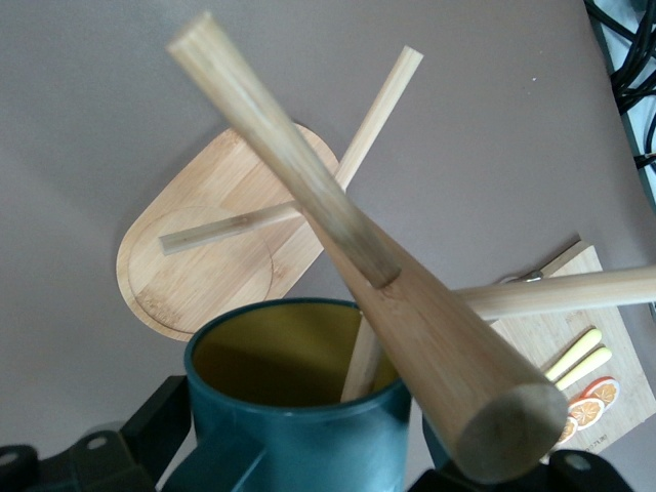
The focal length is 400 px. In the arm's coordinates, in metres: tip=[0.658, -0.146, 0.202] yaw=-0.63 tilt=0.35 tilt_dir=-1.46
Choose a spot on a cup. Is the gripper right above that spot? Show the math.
Cup: pixel (268, 364)
Spot straight below the gripper: (298, 372)
Error right in the image ~ -0.014 m
Error up in the image ~ 0.005 m
Image right, in the arm's axes = (cos(yaw), sin(yaw)) = (cos(-0.63), sin(-0.63)) = (0.808, -0.589)
Image up, in the arm's axes = (-sin(yaw), cos(yaw)) = (0.589, 0.808)
Move = error right * image right + error up * image up = -0.014 * (0.808, -0.589) + 0.005 * (0.589, 0.808) = (-0.008, 0.012) m
Goal = tip + move = (0.658, -0.146) + (-0.008, 0.012) = (0.650, -0.134) m
Length of the move = sqrt((-0.008)**2 + 0.012**2) = 0.014 m
Lined up (within 0.02 m)? 0.014 < 0.02, so yes
